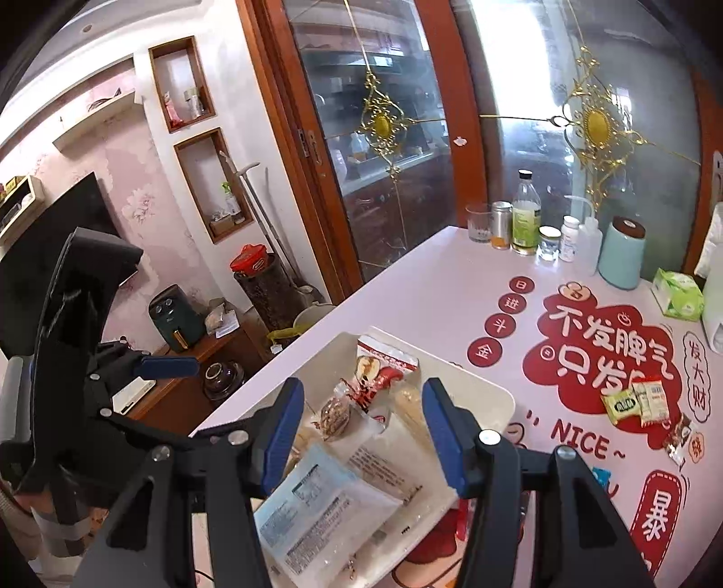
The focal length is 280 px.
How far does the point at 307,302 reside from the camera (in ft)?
5.24

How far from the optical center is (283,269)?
1429 mm

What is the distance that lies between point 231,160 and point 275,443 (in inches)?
60.87

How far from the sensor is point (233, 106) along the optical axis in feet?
3.40

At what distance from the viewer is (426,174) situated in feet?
2.54

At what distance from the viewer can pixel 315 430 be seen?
35.7 centimetres

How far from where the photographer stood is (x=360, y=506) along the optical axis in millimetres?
202

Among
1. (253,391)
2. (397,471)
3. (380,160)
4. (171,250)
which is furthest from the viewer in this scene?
(171,250)

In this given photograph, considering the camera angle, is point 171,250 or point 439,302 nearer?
point 439,302

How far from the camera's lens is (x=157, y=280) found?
124.1cm

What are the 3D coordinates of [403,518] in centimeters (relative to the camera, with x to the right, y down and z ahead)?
(4.1, 20.6, 21.8)

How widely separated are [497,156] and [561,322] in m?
0.45

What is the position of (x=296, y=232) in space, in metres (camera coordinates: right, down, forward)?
(-0.352, -0.421, 1.403)

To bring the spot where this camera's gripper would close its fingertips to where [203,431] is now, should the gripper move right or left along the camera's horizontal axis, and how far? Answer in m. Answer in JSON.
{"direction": "left", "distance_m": 0.084}

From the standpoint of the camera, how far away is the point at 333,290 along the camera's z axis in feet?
4.94

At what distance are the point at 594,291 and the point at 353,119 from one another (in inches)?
35.31

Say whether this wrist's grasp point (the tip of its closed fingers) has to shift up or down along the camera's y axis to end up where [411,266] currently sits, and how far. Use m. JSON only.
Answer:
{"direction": "up", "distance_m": 0.144}

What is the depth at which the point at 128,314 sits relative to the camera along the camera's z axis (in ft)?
3.80

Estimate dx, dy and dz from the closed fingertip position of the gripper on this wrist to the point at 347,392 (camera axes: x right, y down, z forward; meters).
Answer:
(-0.022, 0.070, 0.224)

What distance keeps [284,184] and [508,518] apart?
1.42 meters

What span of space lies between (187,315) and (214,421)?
1038 mm

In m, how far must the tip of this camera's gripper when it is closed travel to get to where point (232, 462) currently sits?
0.08

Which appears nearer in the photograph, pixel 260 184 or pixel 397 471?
pixel 397 471

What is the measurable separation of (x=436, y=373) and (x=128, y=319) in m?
1.66

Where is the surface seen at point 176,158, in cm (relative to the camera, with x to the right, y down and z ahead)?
(-97.1, -79.5, 102.9)

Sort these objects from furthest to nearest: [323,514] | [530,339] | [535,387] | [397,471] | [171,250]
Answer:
[171,250] → [530,339] → [535,387] → [397,471] → [323,514]

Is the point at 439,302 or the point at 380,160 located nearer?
the point at 439,302
